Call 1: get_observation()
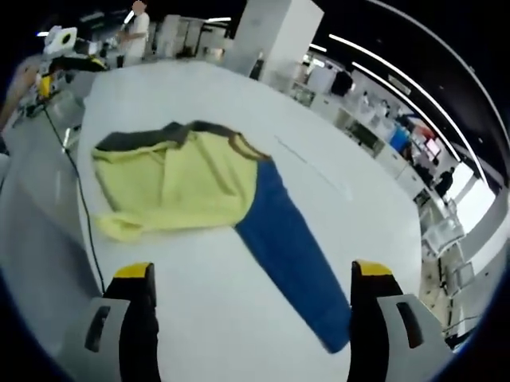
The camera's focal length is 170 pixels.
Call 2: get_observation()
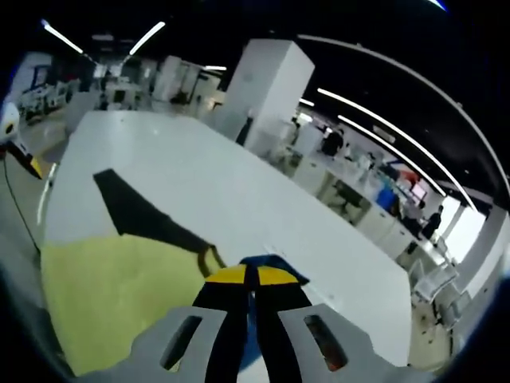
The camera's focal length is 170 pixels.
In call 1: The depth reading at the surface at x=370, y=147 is 2504mm.
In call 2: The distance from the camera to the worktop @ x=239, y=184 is 755mm.
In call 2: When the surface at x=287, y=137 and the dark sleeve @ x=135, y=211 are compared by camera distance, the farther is the surface at x=287, y=137.
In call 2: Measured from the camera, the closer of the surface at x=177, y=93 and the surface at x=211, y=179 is the surface at x=211, y=179.
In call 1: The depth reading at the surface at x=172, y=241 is 229mm.
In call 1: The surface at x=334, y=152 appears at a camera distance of 629mm.
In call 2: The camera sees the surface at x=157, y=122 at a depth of 1137mm.
